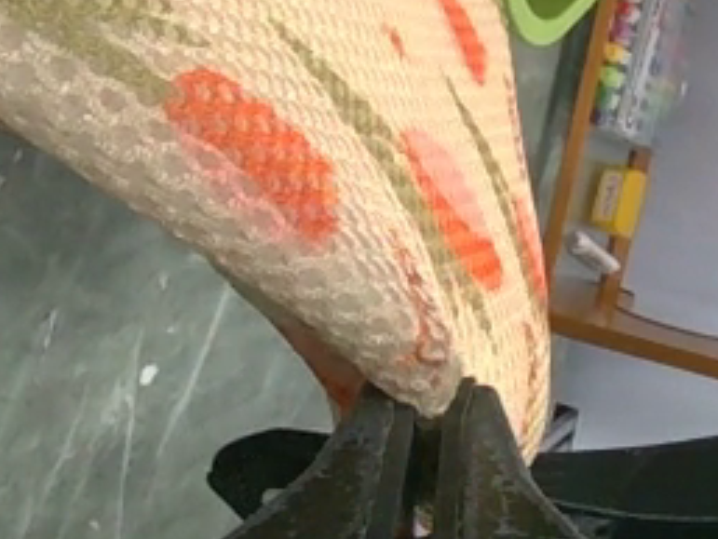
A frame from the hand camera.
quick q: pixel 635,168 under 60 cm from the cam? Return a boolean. false
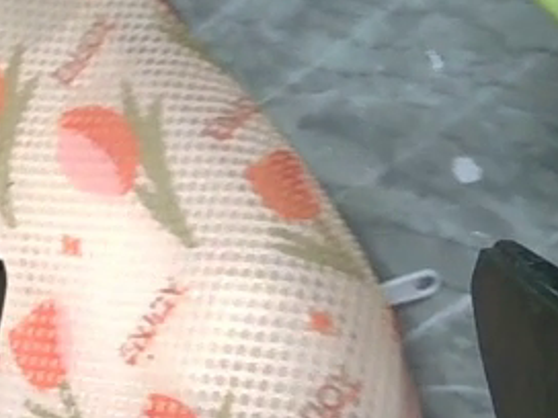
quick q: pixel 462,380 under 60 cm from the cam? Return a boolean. true
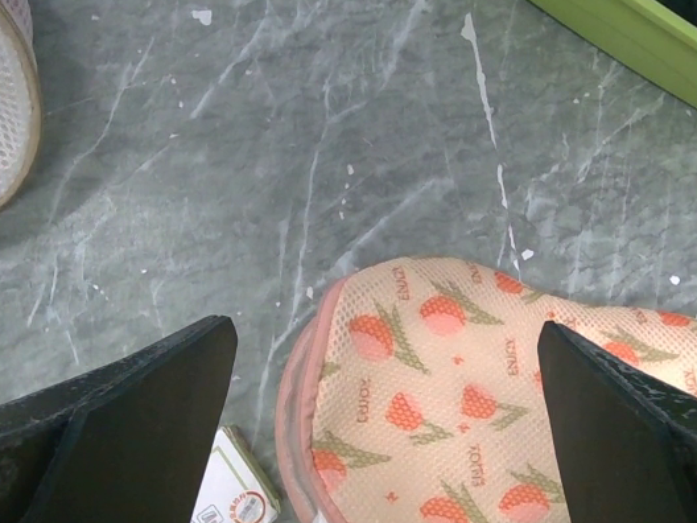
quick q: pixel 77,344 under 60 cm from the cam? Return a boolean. true
